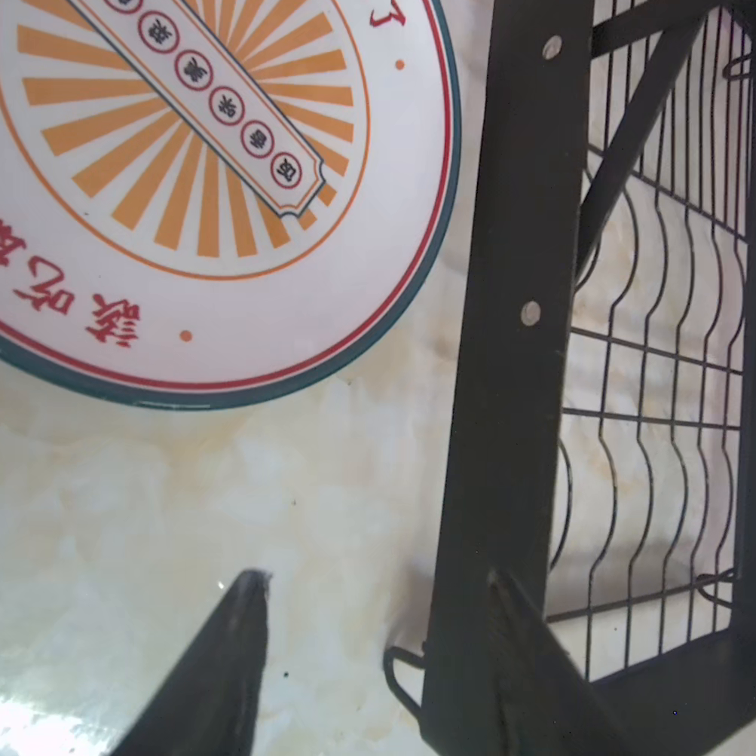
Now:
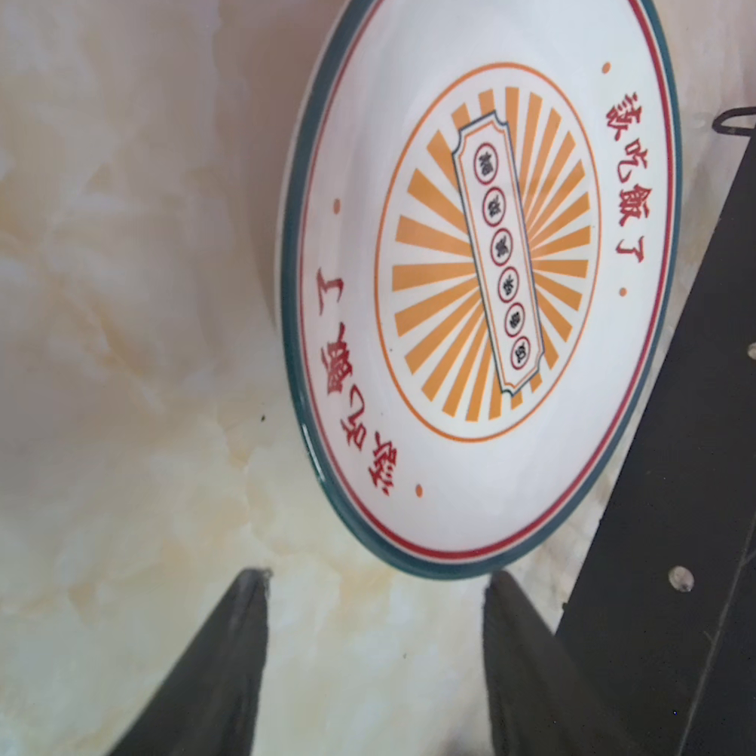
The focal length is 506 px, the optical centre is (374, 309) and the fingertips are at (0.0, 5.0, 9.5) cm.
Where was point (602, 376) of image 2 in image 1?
[411, 157]
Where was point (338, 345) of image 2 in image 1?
out of view
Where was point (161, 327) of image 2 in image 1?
out of view
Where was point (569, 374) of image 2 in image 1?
[371, 172]
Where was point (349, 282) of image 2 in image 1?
out of view
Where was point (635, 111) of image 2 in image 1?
out of view
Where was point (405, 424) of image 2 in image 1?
[144, 280]
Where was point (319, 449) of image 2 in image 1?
out of view
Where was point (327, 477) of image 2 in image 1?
[5, 349]
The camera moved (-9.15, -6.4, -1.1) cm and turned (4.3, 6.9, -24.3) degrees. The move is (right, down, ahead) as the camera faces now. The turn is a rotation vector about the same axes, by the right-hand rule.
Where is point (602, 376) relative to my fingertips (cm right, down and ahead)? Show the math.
Same point in image 1: (411, 157)
Lens distortion: small
Without the rotation = (411, 157) rotated by (-4.3, -6.9, 24.3) degrees = (402, 213)
Parallax in x = 402 - 602 = -200 px
Pixels from centre = 402 - 374 = 28 px
Depth = (focal length * move right - pixels from centre * move ahead) / parallax = (506 * (-9.15) - 28 * (-1.1)) / (-200) = (-4629.9 - (-30.8)) / (-200) = -4599.1 / (-200) = 23.0 cm
Right of the camera: about 10.4 cm
Down from the camera: about 2.8 cm
Offset = (right, down, depth) - fingertips = (10.4, 2.8, 23.0) - (0.0, 5.0, 9.5) = (10.4, -2.2, 13.5) cm
Between the fingers? no
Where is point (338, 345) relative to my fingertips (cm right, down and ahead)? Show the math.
Same point in image 1: out of view, so can't triangulate
Depth by eye: about 13.4 cm
Right of the camera = (x - centre x) * depth / focal length = (338 - 374) * 13.4 / 506 = -1.0 cm
Down from the camera = (y - centre y) * depth / focal length = (345 - 309) * 13.4 / 506 = 1.0 cm
Offset = (right, down, depth) - fingertips = (-1.0, 1.0, 13.4) - (0.0, 5.0, 9.5) = (-1.0, -4.0, 3.9) cm
Between the fingers? no
